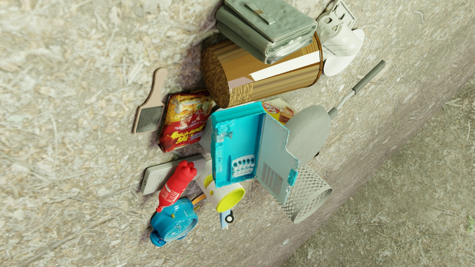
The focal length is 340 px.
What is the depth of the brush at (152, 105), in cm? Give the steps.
Edges: (161, 67), (144, 133)
Real size across the view: about 11.3 cm
Size in the image = sqrt((161 - 144)^2 + (133 - 67)^2) = 68 px
Depth = focal length * real size / size in the image = 340 * 11.3 / 68 = 56.5 cm
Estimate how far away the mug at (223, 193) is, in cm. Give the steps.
Edges: (201, 173), (237, 203)
Real size across the view: about 11.4 cm
Size in the image = sqrt((237 - 201)^2 + (203 - 173)^2) = 47 px
Depth = focal length * real size / size in the image = 340 * 11.4 / 47 = 82.5 cm
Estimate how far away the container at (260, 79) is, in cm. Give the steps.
Edges: (204, 80), (321, 50)
Real size across the view: about 20.5 cm
Size in the image = sqrt((321 - 204)^2 + (80 - 50)^2) = 121 px
Depth = focal length * real size / size in the image = 340 * 20.5 / 121 = 57.6 cm
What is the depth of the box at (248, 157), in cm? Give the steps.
Edges: (213, 113), (284, 203)
Real size across the view: about 21.7 cm
Size in the image = sqrt((284 - 213)^2 + (203 - 113)^2) = 115 px
Depth = focal length * real size / size in the image = 340 * 21.7 / 115 = 64.2 cm
